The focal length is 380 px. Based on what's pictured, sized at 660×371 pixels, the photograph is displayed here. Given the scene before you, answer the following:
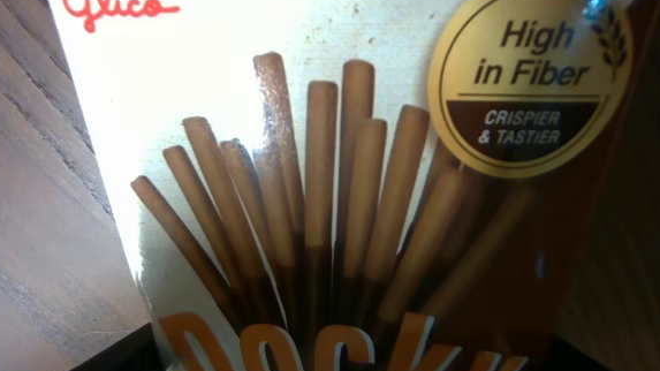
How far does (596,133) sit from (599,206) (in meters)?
0.040

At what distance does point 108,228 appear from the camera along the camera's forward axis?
91mm

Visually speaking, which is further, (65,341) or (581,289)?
(65,341)

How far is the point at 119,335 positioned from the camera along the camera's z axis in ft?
0.349

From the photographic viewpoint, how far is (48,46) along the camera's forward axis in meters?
0.075

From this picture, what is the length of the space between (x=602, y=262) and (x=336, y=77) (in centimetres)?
7.8

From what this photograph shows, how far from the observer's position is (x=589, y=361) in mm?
63

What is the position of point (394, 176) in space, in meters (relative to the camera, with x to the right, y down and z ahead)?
(0.009, -0.001, 0.051)

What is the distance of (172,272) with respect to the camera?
0.064 metres

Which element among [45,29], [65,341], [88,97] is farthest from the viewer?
[65,341]

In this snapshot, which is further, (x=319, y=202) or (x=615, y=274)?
(x=615, y=274)

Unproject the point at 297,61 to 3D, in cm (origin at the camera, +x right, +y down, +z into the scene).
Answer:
(-0.4, -1.5, 4.7)

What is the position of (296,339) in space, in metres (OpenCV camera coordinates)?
(-0.006, 0.027, 0.065)

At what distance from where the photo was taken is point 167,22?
1.85 inches

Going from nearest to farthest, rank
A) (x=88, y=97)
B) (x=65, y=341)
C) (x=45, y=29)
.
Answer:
1. (x=88, y=97)
2. (x=45, y=29)
3. (x=65, y=341)

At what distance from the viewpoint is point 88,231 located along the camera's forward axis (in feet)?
0.303

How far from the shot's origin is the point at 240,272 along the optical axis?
61 millimetres

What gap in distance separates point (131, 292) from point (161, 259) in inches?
1.82

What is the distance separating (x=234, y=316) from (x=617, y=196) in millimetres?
81

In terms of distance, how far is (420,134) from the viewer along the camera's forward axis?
0.048 m

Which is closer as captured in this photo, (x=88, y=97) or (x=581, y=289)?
(x=88, y=97)
